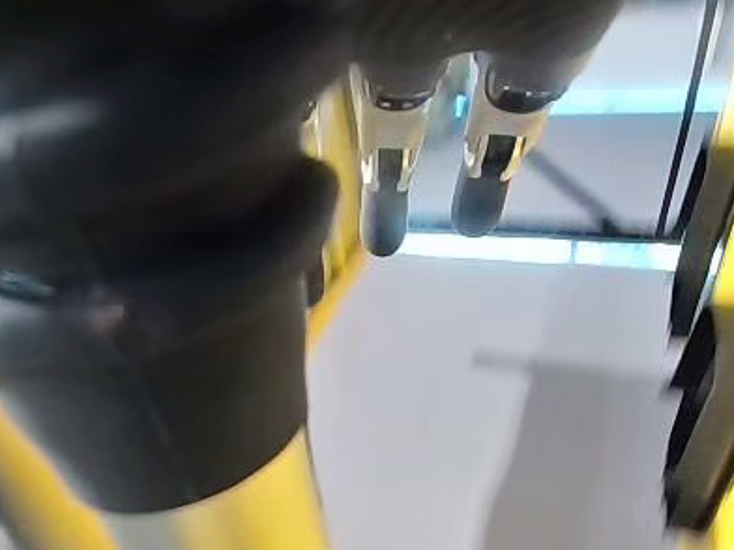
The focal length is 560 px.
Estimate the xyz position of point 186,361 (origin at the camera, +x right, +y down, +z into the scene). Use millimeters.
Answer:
(-19, 9, 59)

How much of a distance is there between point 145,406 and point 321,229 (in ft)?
0.095

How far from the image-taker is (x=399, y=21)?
6.9cm

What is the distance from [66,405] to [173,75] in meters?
0.037

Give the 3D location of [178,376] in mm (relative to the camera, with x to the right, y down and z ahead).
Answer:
(-21, 11, 60)

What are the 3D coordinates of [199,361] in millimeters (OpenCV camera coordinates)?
(-18, 9, 60)

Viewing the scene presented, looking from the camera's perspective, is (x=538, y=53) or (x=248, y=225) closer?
(x=248, y=225)

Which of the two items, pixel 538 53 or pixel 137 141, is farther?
pixel 538 53

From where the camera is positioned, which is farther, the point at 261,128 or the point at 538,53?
the point at 538,53

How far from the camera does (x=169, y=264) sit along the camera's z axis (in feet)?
0.182

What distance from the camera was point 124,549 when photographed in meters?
0.074

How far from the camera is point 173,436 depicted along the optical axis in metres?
0.063

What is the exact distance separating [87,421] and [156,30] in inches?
1.62

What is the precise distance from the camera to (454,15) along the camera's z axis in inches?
2.82

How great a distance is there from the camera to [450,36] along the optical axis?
75mm

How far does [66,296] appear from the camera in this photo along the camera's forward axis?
2.15 inches

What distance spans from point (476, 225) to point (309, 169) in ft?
0.352

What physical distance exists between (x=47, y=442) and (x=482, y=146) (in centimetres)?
11.3

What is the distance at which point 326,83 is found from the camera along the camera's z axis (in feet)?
0.202

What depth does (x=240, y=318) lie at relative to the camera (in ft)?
0.200
